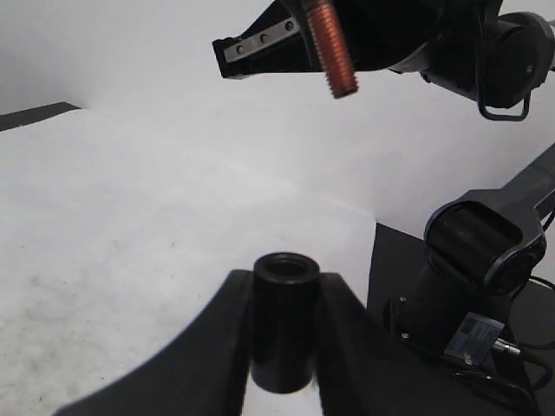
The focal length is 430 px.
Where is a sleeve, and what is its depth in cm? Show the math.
Pixel: (282, 334)
Edges: (283, 394), (287, 252)
Size in pixels = √((287 - 283)² + (394 - 252)²) = 142 px
True size ≈ 3.6 cm
Distance from the camera = focal length · true size / size in pixels = 430 · 3.6 / 142 = 10.9 cm
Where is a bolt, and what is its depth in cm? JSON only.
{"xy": [333, 52], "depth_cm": 12.8}
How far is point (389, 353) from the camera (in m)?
0.078
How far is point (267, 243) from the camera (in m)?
0.585
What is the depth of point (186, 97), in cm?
77.0
